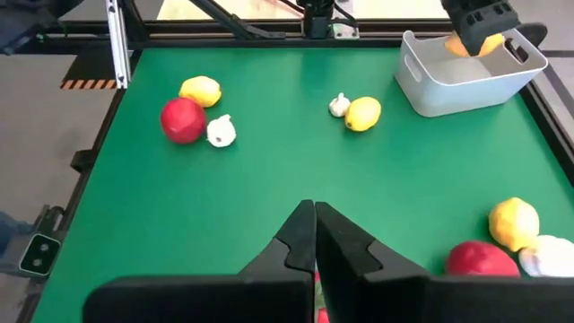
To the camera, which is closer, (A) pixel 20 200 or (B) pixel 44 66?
(A) pixel 20 200

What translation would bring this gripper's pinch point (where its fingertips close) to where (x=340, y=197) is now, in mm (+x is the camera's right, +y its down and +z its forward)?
(64, 30, 305)

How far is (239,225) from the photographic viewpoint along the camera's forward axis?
394mm

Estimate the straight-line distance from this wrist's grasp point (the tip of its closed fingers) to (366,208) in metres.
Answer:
0.32

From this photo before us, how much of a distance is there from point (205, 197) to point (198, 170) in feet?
0.16

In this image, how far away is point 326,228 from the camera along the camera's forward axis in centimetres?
8.3

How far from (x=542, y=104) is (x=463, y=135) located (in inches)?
6.07

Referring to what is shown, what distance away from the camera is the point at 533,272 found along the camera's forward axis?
1.106 ft

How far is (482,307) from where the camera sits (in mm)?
36

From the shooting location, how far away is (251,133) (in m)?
0.48

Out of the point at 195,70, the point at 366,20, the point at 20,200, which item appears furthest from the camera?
the point at 20,200

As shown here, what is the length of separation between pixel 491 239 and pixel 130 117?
0.58 metres

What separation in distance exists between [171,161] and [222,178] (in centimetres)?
8.9

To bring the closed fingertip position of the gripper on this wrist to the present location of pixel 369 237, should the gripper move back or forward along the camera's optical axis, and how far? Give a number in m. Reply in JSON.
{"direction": "back", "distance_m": 0.033}

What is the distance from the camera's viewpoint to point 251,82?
0.54 m

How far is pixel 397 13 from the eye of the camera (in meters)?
0.63

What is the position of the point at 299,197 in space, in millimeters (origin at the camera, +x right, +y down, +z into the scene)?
(16, 49, 415)

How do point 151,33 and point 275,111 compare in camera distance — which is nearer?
point 275,111

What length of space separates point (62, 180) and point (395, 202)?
1584 mm

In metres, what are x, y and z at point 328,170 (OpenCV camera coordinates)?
(0.062, 0.011, 0.438)

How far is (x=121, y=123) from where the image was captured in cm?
48.9

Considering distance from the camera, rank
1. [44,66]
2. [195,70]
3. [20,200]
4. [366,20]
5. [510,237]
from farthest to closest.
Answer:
1. [44,66]
2. [20,200]
3. [366,20]
4. [195,70]
5. [510,237]

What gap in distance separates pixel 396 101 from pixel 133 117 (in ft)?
1.50

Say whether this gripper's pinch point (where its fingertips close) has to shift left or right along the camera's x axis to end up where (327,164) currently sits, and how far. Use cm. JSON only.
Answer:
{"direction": "right", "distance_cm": 5.1}

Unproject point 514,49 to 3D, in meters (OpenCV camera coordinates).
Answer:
(0.389, -0.195, 0.494)

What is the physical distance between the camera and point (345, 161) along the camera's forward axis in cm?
44.7

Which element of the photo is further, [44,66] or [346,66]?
[44,66]
